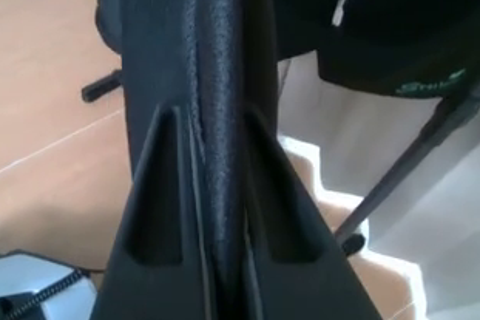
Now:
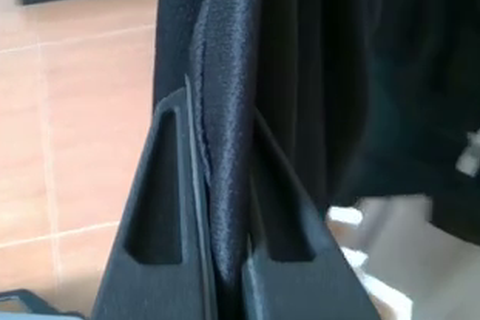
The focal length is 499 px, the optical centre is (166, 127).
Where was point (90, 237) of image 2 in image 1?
[10, 176]
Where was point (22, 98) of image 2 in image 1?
out of view
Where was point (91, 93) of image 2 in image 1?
out of view
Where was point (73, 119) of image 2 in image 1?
out of view
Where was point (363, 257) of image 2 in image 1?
hidden
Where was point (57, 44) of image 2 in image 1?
out of view
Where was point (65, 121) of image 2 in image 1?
out of view
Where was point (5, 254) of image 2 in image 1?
out of view
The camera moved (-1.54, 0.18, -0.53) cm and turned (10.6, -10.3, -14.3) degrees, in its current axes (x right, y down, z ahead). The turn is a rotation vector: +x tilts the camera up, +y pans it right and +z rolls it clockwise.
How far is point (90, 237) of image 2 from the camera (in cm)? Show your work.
Same point in image 1: (10, 176)
Lens distortion: small
With the camera's turn undone = (10, 176) rotated by (-10.6, 10.3, 14.3) degrees = (82, 238)
Disparity in x = 82 - 90 = -8 px, too small to triangulate
Depth ~ 132.2 cm
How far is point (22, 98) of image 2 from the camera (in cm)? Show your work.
Same point in image 1: out of view, so can't triangulate
Depth ~ 165.2 cm
